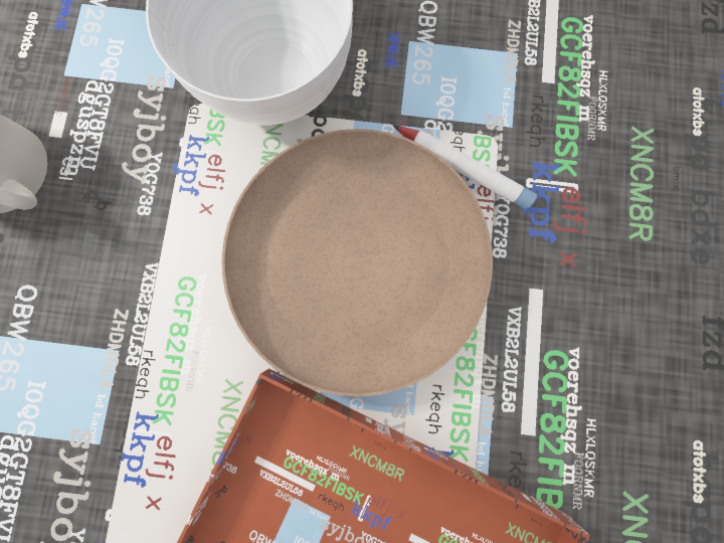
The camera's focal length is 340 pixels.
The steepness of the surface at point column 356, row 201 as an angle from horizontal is 0 deg.
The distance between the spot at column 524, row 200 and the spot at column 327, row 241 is 15.1 centimeters.
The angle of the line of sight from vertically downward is 7 deg.
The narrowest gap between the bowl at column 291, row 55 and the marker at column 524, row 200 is 5.2 centimeters.
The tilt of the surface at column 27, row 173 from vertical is 0 deg.
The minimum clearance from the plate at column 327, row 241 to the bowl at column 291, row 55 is 1.5 centimeters.
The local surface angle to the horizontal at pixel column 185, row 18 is 70 deg.
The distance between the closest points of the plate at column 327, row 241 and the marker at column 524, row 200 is 0.9 centimeters.
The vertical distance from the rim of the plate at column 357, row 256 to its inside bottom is 2.0 centimeters.
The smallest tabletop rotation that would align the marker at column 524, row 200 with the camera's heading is 62 deg.
